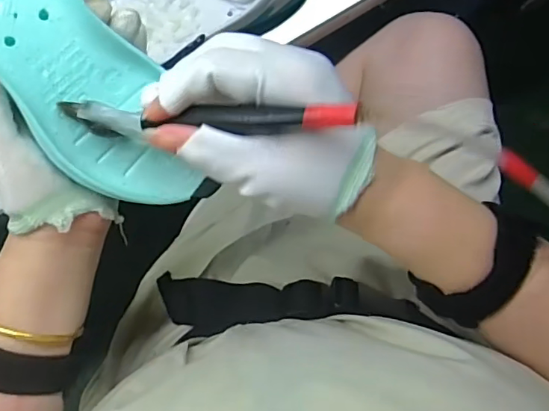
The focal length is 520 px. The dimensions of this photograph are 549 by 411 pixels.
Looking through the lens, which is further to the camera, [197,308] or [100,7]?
[197,308]

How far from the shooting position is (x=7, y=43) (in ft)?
0.87

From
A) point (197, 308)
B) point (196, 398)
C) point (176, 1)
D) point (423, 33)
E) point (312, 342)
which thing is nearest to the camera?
point (196, 398)

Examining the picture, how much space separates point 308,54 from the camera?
9.74 inches

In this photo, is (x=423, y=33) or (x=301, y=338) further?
(x=423, y=33)

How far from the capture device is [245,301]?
36.1cm

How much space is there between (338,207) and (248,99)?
6.7 centimetres

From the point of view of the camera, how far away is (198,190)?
317 millimetres

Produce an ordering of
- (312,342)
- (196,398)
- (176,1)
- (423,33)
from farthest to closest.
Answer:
(423,33), (176,1), (312,342), (196,398)

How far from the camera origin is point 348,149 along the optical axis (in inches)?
9.59

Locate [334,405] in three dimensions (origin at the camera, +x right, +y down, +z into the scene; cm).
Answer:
(2.4, 7.9, 22.6)

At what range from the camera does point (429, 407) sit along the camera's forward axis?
211 millimetres

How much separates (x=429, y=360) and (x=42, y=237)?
21.0 cm

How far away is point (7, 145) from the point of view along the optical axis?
27.4 cm

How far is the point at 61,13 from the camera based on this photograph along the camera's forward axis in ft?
0.91

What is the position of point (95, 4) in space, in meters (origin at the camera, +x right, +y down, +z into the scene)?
(-0.102, -0.115, 0.282)

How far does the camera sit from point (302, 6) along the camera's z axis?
479 mm

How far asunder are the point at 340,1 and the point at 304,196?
0.29 m

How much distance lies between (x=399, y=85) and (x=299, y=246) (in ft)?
0.67

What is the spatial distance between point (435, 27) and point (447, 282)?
0.31 metres

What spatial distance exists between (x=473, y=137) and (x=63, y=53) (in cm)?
36.6

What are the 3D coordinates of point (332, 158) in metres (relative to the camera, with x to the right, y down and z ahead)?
(0.027, -0.023, 0.245)

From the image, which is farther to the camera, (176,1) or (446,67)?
(446,67)
